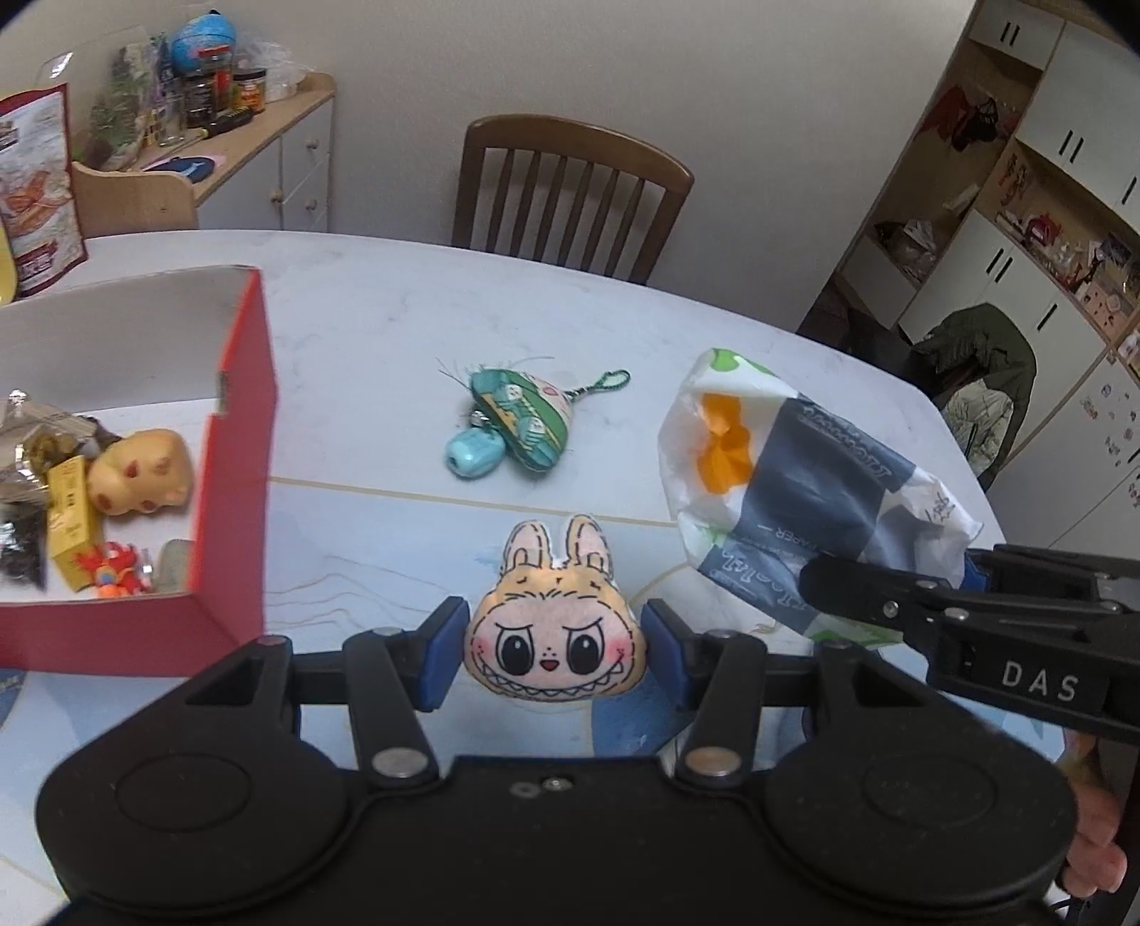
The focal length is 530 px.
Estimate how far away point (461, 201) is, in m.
0.91
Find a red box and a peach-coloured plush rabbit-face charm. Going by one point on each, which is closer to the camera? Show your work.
Red box: at (136, 345), depth ≈ 25.9 cm
Peach-coloured plush rabbit-face charm: at (556, 631), depth ≈ 13.4 cm
Compare the depths: 13.4 < 25.9
Closer: peach-coloured plush rabbit-face charm
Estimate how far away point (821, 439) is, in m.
0.14
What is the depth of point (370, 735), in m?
0.06
